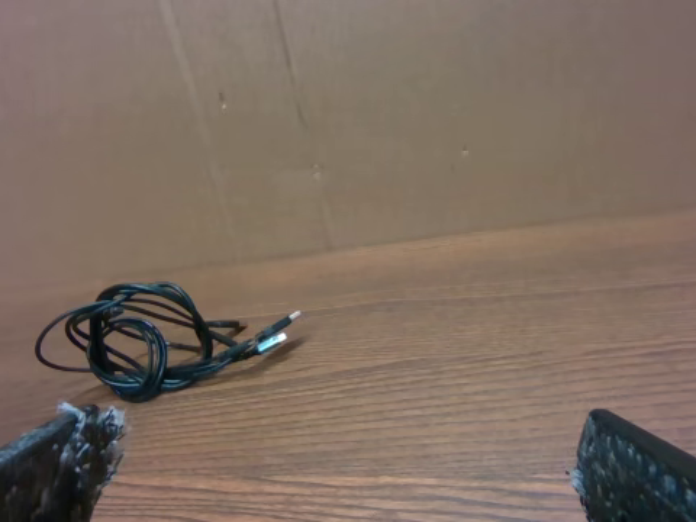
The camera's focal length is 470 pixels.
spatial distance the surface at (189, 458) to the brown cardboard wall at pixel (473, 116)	463 mm
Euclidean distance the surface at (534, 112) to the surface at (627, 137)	109 mm
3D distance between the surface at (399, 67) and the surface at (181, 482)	473 mm
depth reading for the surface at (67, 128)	659 mm
